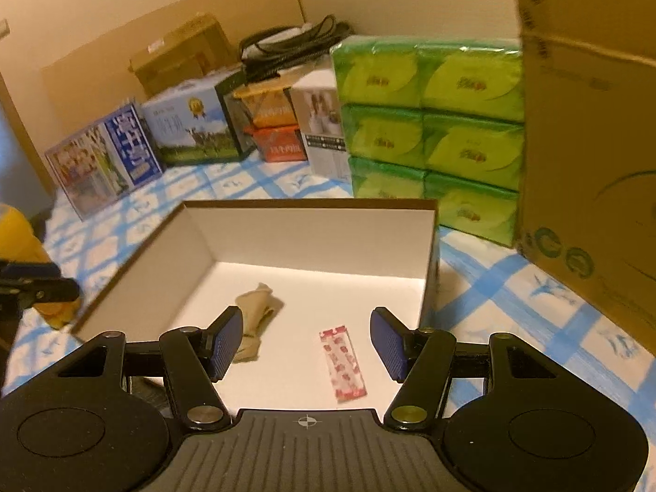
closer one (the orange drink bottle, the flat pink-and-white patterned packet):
The flat pink-and-white patterned packet
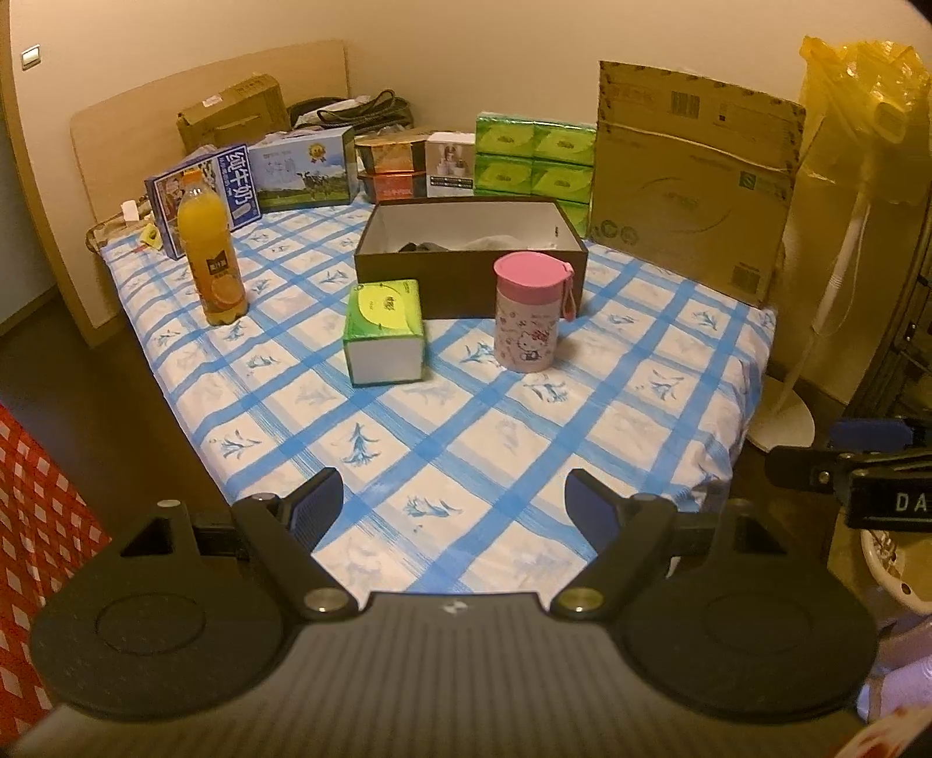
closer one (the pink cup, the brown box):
The pink cup
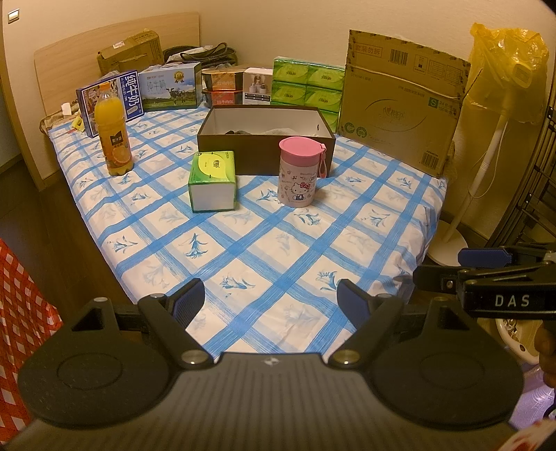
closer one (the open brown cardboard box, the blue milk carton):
The open brown cardboard box
